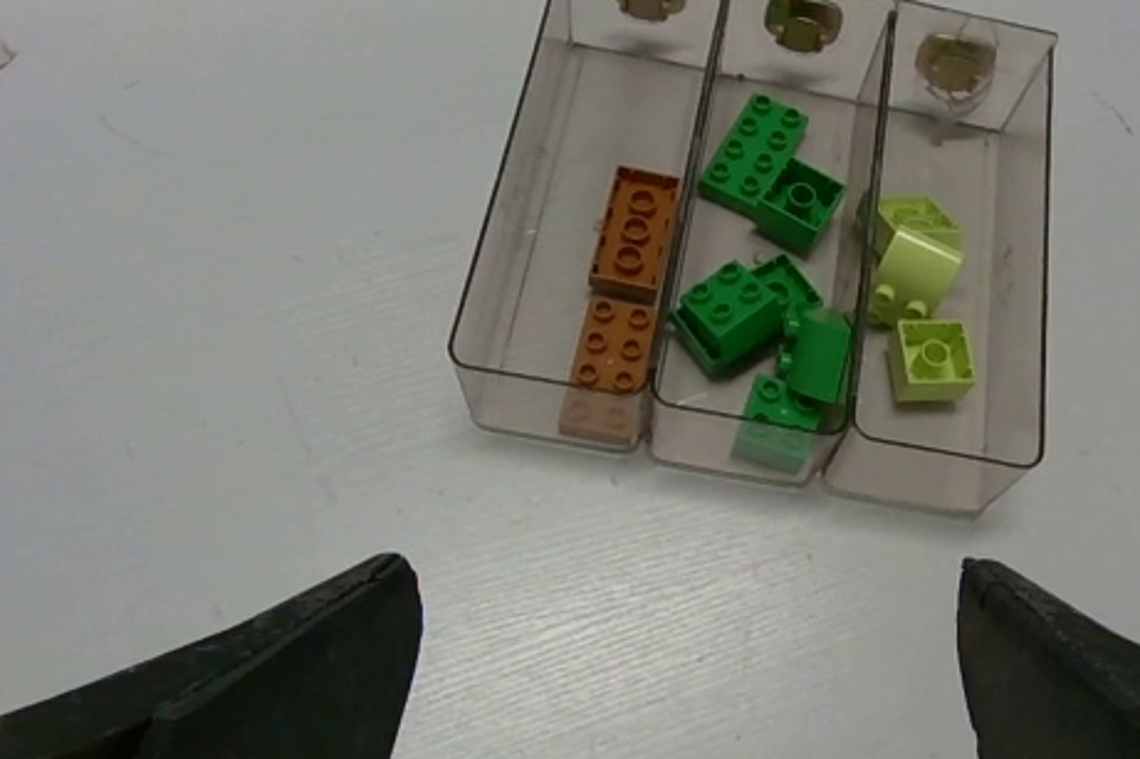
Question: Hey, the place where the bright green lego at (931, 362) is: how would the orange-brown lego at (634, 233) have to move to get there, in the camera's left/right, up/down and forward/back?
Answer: 13.5 centimeters to the right, 6.3 centimeters down, 2.5 centimeters back

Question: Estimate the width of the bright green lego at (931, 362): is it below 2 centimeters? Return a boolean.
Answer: False

